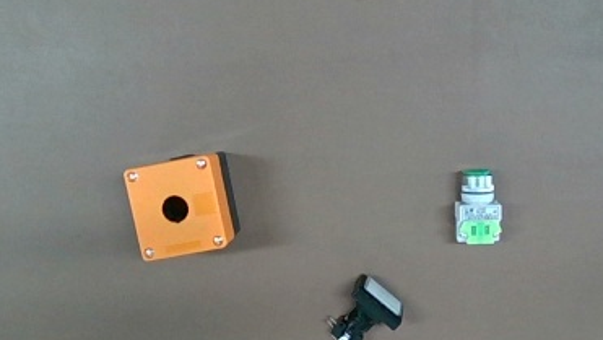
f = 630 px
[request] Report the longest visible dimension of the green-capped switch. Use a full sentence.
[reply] The span of the green-capped switch along its longest direction is 6.4 centimeters.
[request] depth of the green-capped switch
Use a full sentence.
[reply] The green-capped switch has a depth from the camera of 54.7 centimeters.
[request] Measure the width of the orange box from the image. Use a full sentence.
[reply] Edge to edge, the orange box spans 8.3 centimeters.
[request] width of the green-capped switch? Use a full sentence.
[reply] For the green-capped switch, the width is 3.9 centimeters.
